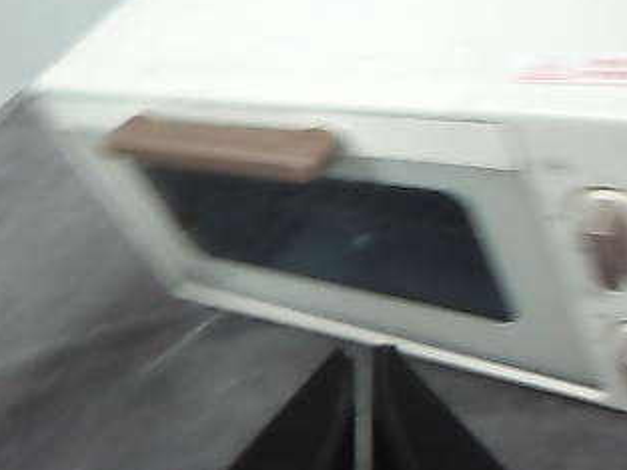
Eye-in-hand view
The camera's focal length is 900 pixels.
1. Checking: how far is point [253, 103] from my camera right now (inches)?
Somewhere near 15.6 in.
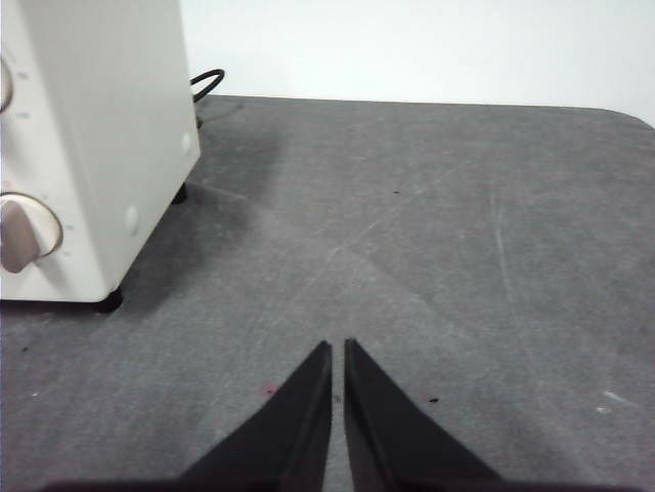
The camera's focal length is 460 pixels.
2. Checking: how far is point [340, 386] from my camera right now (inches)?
Somewhere near 9.9 in.
